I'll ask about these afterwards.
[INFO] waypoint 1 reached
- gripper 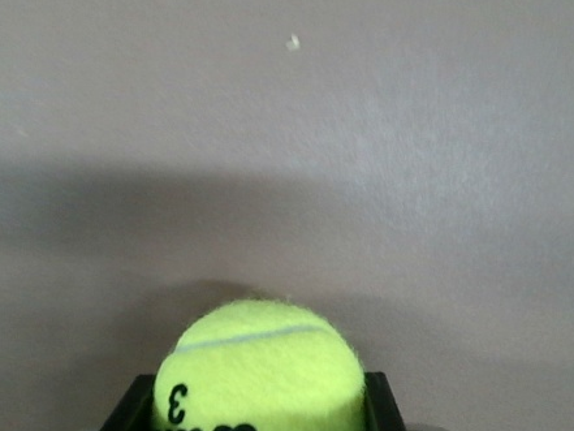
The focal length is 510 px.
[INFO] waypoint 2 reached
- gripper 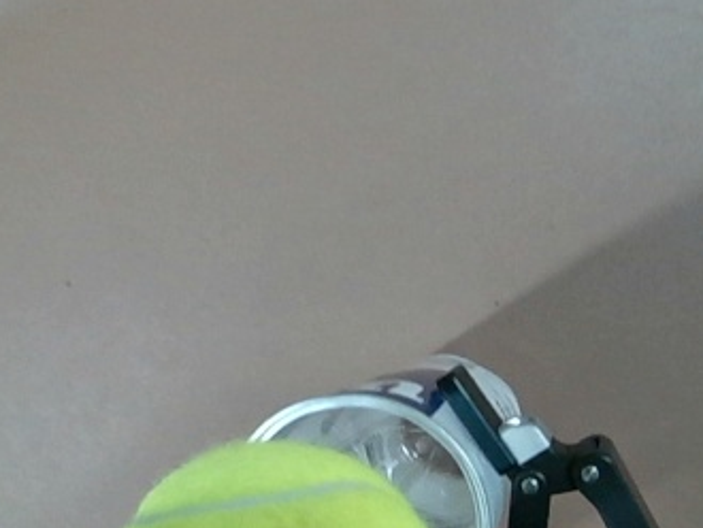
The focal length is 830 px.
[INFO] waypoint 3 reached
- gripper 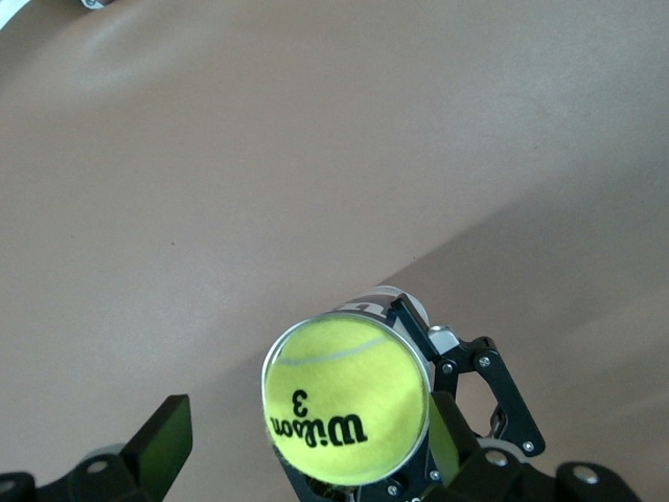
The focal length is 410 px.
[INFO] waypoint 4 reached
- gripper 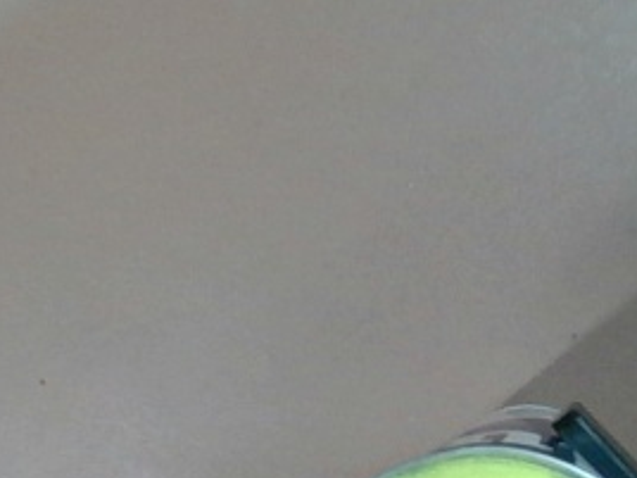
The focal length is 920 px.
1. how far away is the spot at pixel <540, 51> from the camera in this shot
Approximately 0.390 m.
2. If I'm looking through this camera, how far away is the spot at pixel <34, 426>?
About 0.428 m from the camera.
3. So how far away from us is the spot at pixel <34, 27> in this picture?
Estimated at 0.431 m.
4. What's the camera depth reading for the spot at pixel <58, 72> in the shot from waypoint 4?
About 0.428 m from the camera.
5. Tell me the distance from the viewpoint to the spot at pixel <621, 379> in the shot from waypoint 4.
Maybe 0.381 m.
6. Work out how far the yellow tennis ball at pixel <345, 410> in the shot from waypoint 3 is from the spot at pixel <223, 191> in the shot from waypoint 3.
Roughly 0.285 m in a straight line.
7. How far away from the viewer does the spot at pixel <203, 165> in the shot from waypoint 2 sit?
About 0.451 m from the camera.
